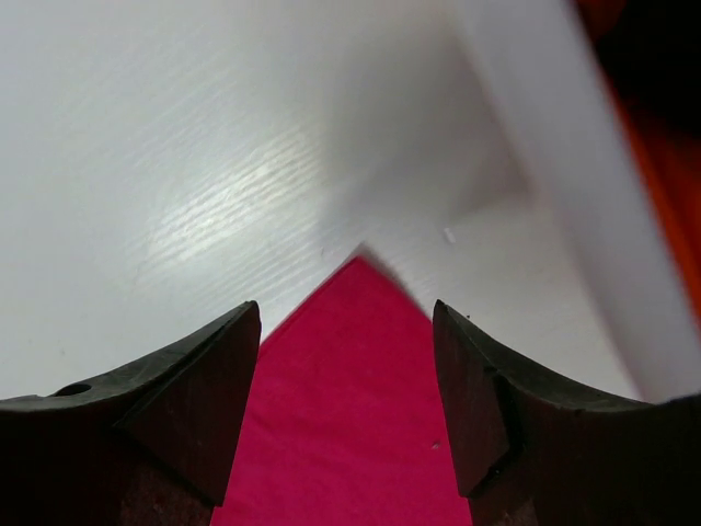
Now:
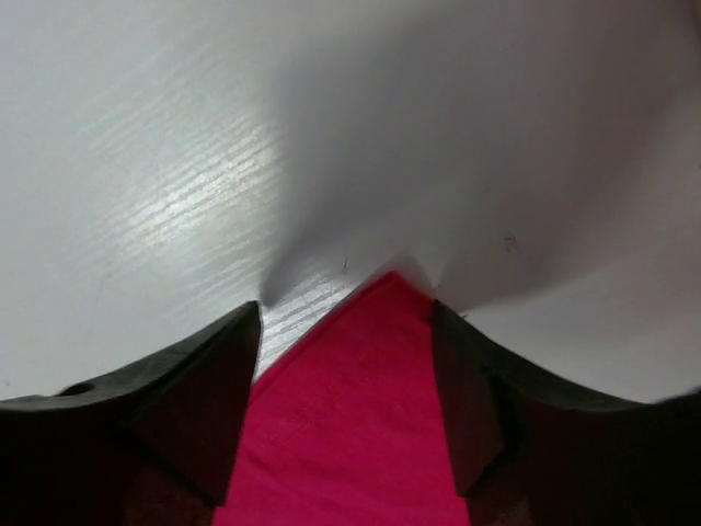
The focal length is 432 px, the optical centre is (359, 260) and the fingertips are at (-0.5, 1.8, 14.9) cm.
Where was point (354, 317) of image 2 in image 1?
[330, 293]
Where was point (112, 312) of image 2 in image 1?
[145, 293]
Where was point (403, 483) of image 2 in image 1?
[379, 440]
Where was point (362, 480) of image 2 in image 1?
[344, 437]
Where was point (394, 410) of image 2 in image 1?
[368, 374]
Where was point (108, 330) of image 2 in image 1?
[142, 307]
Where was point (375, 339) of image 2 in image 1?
[348, 311]
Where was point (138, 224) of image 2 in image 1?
[167, 223]
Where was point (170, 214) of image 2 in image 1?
[191, 215]
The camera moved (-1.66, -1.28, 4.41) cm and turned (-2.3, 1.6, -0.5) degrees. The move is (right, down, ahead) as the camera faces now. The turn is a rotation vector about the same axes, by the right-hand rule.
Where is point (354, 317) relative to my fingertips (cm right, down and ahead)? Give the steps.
In image 1: (330, 293)
Lens distortion: small
Corrected for the turn = (330, 293) rotated by (2.3, -1.6, 0.5) degrees = (318, 275)
Shift in y = 275 − 317 = -42 px
Pixels from centre = 275 − 260 = 15 px
Depth = (focal length × move down − pixels from centre × move ahead) / shift = (432 × (-1.28) − 15 × 4.41) / (-42) = (-552.96 − 66.15) / (-42) = -619.11 / (-42) = 14.7 cm
Right of the camera = (x − centre x) × depth / focal length = (354 − 359) × 14.7 / 432 = -0.2 cm
Down from the camera = (y − centre y) × depth / focal length = (317 − 260) × 14.7 / 432 = 1.9 cm
Offset = (right, down, depth) − fingertips = (-0.2, 1.9, 14.7) − (-0.5, 1.8, 14.9) = (0.3, 0.1, -0.2) cm
Between the fingers? yes
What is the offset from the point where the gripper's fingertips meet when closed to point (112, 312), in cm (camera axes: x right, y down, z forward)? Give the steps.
In image 1: (145, 293)
Lens distortion: small
Corrected for the turn = (145, 293) rotated by (2.3, -1.6, 0.5) degrees = (130, 274)
Shift in y = 274 − 312 = -38 px
Pixels from centre = 274 − 260 = 14 px
Depth = (focal length × move down − pixels from centre × move ahead) / shift = (432 × (-1.28) − 14 × 4.41) / (-38) = (-552.96 − 61.74) / (-38) = -614.7 / (-38) = 16.2 cm
Right of the camera = (x − centre x) × depth / focal length = (112 − 359) × 16.2 / 432 = -9.3 cm
Down from the camera = (y − centre y) × depth / focal length = (312 − 260) × 16.2 / 432 = 1.9 cm
Offset = (right, down, depth) − fingertips = (-9.3, 1.9, 16.2) − (-0.5, 1.8, 14.9) = (-8.8, 0.1, 1.3) cm
Between the fingers? no
